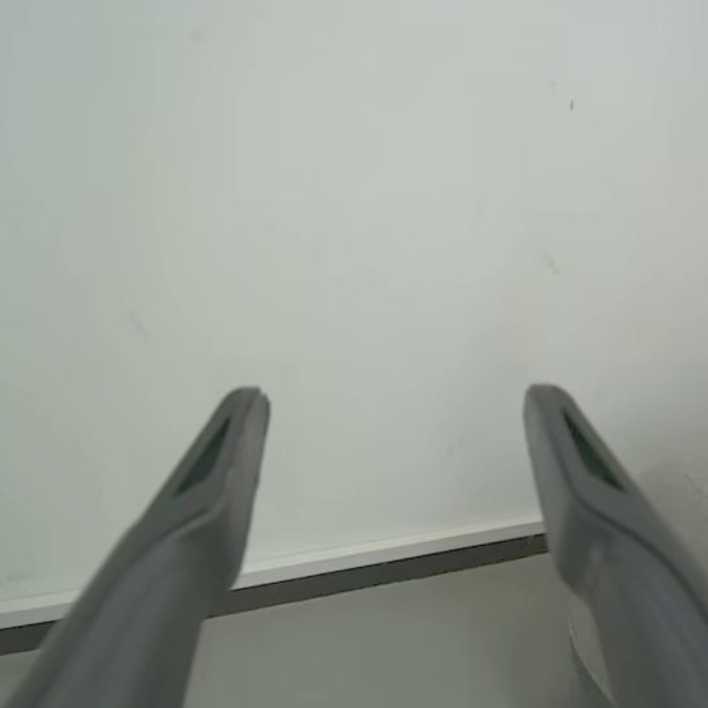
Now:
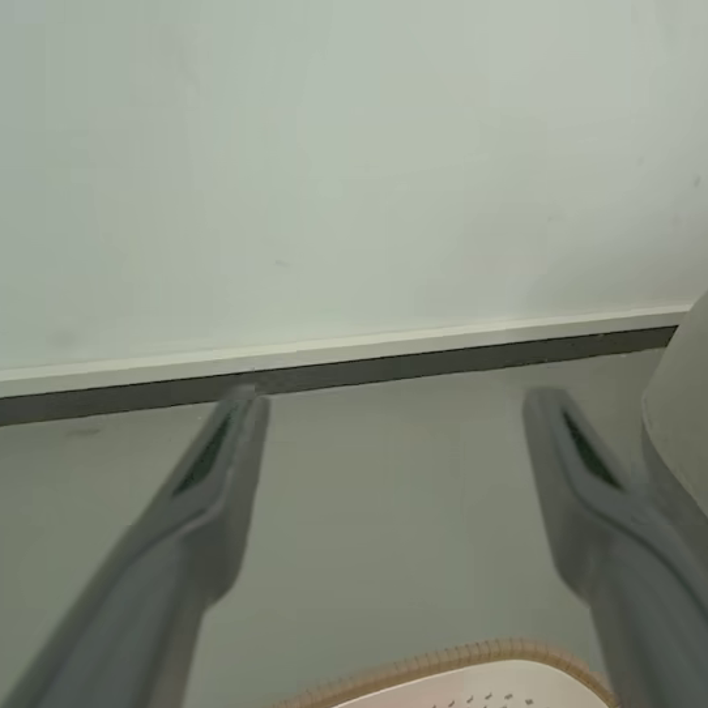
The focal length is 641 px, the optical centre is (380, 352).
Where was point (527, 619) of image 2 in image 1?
out of view
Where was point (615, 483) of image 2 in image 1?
on the gripper
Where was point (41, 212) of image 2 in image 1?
[6, 462]
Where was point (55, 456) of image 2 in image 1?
out of view
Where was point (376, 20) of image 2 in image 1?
[310, 296]
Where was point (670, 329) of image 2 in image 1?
hidden
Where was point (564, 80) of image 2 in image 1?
[472, 330]
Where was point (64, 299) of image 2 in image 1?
[20, 539]
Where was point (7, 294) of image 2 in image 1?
out of view
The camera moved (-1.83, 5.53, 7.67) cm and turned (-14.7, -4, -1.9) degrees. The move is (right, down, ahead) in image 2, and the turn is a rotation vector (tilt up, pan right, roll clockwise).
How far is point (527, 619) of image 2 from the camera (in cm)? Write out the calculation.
Match in image 1: out of view, so can't triangulate
Depth ≈ 56.3 cm
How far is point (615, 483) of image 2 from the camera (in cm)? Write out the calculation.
Match in image 1: it moves with the camera, so can't triangulate
Depth ≈ 8.4 cm
